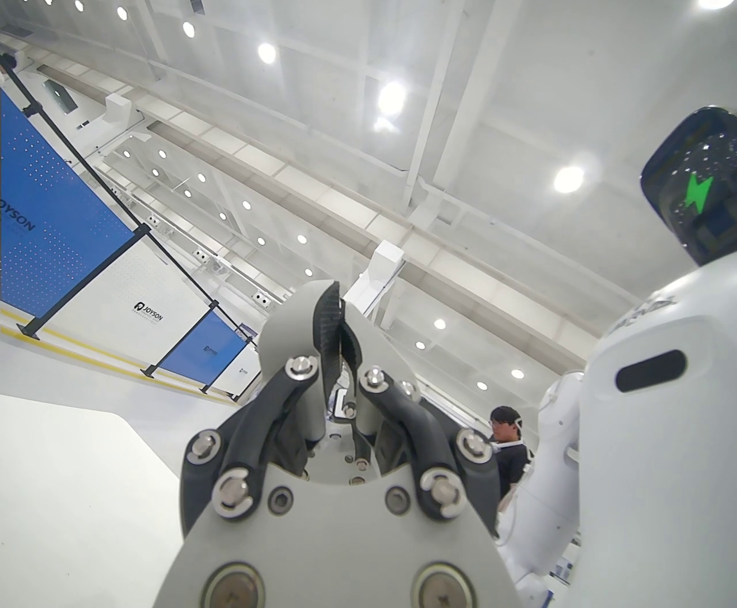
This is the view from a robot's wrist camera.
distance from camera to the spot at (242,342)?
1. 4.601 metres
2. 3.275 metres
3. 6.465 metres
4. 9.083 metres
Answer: 1. 4.601 metres
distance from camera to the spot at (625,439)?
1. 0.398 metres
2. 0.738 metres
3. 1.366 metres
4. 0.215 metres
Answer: 4. 0.215 metres
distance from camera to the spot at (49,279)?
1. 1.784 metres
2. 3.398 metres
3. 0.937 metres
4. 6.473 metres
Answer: 1. 1.784 metres
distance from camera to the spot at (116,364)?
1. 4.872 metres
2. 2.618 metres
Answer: 2. 2.618 metres
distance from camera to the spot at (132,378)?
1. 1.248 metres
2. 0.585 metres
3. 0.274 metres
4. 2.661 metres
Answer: 4. 2.661 metres
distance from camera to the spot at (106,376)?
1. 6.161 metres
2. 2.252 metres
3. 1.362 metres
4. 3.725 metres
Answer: 2. 2.252 metres
